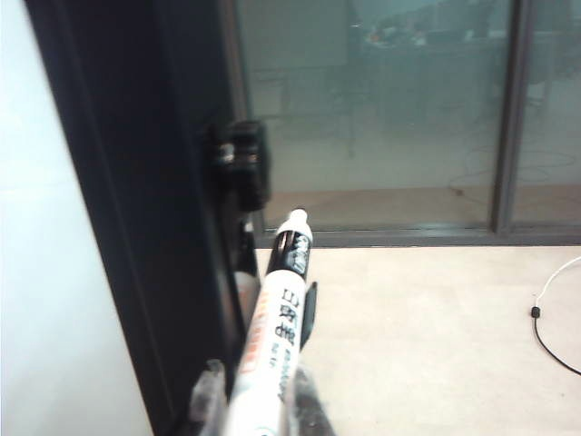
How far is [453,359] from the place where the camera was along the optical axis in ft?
4.132

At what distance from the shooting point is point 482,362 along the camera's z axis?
1236 millimetres

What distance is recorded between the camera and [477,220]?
1.833 m

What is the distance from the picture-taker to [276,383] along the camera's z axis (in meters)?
0.095

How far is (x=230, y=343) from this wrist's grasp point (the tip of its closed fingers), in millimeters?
11

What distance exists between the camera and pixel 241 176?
0.091 metres

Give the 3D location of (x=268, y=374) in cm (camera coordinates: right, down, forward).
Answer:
(-0.6, 3.7, 9.7)

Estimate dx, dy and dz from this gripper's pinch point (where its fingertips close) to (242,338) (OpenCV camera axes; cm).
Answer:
(-0.5, -0.5, 1.2)

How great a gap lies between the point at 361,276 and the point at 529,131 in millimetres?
874

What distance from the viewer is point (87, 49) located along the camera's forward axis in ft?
0.256

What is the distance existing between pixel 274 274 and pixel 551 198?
1934 mm

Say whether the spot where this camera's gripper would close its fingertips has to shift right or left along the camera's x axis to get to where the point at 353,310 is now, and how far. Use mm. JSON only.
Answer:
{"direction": "right", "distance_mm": 220}

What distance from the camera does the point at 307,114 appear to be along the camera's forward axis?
170.5 centimetres

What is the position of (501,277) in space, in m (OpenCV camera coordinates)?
(0.811, 0.239, 1.634)

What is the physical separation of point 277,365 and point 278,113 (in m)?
1.681

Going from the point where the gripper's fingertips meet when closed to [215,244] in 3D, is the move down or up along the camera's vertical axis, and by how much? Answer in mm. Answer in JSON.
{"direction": "up", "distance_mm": 31}

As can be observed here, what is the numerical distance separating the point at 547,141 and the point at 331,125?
0.852 m

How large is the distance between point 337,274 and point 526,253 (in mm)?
819

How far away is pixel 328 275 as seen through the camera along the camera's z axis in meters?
1.727

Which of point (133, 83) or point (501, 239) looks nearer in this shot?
point (133, 83)

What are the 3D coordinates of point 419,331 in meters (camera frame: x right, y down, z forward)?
(0.414, 0.381, 1.381)

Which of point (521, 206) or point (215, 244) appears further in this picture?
point (521, 206)

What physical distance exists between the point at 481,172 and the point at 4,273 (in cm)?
184.9

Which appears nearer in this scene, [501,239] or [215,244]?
[215,244]

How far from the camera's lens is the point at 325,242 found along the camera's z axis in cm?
192.7
